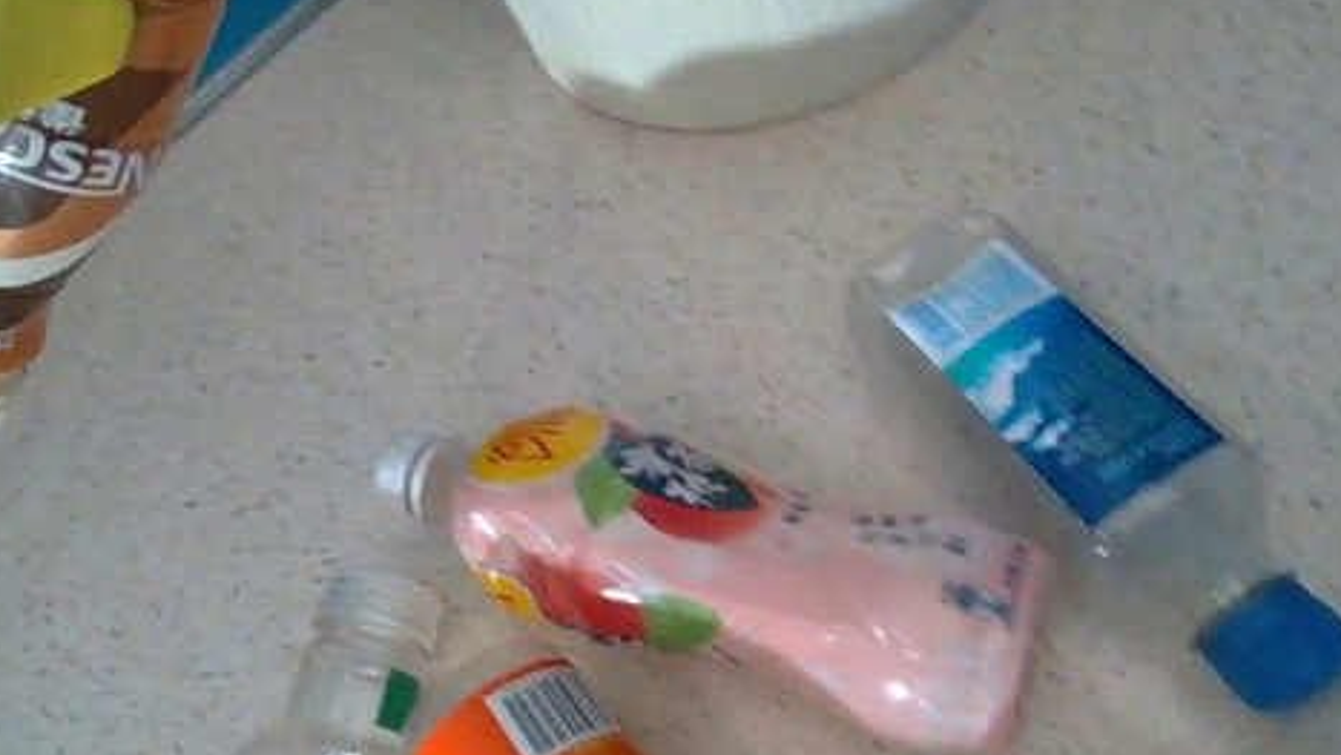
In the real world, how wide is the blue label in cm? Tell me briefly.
Something like 4.0 cm.

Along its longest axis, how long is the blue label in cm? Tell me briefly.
Estimated 8.4 cm.

